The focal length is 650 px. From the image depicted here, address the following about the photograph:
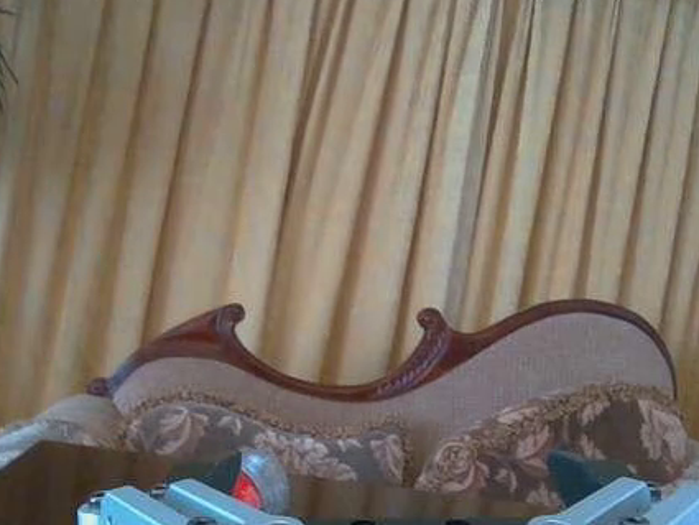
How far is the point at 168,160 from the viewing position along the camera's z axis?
90.10 inches

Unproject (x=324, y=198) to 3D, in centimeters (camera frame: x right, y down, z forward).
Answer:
(-8.8, -22.8, 237.1)

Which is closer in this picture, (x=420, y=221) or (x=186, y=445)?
(x=186, y=445)

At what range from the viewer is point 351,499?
1.889ft

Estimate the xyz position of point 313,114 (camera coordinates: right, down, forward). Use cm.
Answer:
(-12.7, -52.2, 235.4)

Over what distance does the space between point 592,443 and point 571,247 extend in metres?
1.07

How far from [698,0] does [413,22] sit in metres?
1.15

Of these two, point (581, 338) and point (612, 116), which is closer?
point (581, 338)

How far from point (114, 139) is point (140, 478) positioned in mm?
1922

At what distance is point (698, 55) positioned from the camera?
257.2cm

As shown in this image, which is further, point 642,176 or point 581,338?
point 642,176

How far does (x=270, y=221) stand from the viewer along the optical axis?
229.4 cm

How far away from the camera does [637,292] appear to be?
2.52 meters

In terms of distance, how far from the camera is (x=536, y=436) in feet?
5.25

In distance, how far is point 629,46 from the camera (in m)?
2.54

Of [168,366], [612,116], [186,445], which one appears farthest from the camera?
[612,116]

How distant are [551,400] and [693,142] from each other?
1487mm

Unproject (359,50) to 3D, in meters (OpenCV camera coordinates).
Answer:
(0.037, -0.759, 2.393)

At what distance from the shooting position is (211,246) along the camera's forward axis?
232.1 cm

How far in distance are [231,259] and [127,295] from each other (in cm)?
37.7

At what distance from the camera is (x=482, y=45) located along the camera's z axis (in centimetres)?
241.2

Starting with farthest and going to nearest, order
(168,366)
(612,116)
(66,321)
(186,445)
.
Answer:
(612,116)
(66,321)
(168,366)
(186,445)

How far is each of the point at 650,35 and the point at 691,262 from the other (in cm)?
90.0
